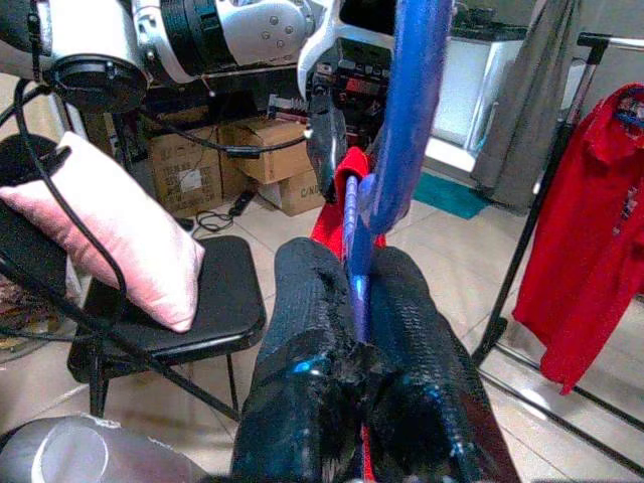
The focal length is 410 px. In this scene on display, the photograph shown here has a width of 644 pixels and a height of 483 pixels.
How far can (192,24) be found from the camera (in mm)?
271

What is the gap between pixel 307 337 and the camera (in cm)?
6.4

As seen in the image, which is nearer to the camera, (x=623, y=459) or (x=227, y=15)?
(x=227, y=15)

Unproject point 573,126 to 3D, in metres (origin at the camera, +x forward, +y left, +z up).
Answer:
(0.866, -0.542, 0.248)

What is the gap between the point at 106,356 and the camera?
768mm

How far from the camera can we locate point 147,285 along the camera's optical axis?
77.6 centimetres

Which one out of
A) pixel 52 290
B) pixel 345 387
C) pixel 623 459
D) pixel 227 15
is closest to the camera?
pixel 345 387

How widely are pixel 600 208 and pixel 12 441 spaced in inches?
40.89

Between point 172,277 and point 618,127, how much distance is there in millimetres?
975

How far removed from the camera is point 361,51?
205 millimetres

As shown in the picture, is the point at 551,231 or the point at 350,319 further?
the point at 551,231

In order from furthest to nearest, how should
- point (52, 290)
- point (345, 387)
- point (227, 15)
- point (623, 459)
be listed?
point (623, 459) > point (52, 290) > point (227, 15) > point (345, 387)

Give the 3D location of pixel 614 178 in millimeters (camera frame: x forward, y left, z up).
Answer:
(841, -613, 130)

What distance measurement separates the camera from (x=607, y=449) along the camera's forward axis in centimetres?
96.4

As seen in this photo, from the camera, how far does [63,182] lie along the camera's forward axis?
0.730m

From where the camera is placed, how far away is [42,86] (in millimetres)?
283

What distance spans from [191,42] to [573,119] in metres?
0.870

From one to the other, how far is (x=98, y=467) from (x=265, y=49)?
36.2cm

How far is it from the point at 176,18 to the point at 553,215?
966mm

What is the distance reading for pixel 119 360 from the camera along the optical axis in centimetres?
77.4

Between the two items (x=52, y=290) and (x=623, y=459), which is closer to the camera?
(x=52, y=290)

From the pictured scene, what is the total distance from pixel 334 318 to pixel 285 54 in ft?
0.914

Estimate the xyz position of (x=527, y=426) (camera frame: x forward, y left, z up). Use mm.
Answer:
(1018, -519, -473)
